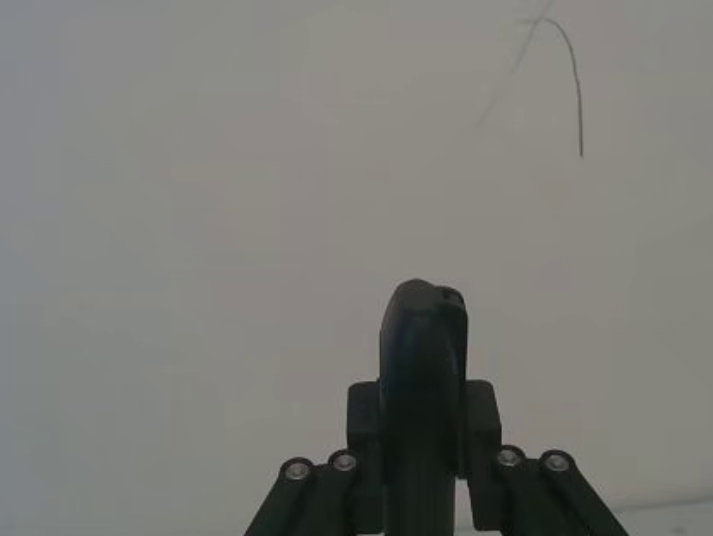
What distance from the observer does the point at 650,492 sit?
0.547 m

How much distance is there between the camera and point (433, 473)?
152 mm

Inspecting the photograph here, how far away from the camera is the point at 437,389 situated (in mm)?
151

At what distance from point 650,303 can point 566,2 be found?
0.229 meters

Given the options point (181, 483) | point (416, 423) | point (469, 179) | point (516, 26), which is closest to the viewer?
point (416, 423)

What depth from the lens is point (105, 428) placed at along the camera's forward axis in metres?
0.647

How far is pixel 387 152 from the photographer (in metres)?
0.515

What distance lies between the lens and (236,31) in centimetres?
51.3

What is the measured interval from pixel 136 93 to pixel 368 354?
281 millimetres

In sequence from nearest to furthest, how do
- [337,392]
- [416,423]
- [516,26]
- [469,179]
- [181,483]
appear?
1. [416,423]
2. [516,26]
3. [469,179]
4. [337,392]
5. [181,483]

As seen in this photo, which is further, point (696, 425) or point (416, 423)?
point (696, 425)

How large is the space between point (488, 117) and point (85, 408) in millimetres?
452

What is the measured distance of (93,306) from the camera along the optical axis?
2.001ft

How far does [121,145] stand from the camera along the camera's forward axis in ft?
1.837

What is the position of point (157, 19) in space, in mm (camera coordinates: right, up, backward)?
(-152, 190, -524)

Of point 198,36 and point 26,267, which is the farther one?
point 26,267

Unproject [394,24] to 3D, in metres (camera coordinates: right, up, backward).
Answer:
(0.028, 0.176, -0.489)

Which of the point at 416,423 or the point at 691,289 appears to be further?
the point at 691,289

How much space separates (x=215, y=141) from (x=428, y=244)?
0.613 ft

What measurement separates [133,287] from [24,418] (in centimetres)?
19.1

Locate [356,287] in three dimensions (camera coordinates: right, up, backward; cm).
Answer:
(0.1, -1.6, -55.1)

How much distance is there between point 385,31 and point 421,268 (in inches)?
7.10

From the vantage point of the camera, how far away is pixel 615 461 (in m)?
0.546
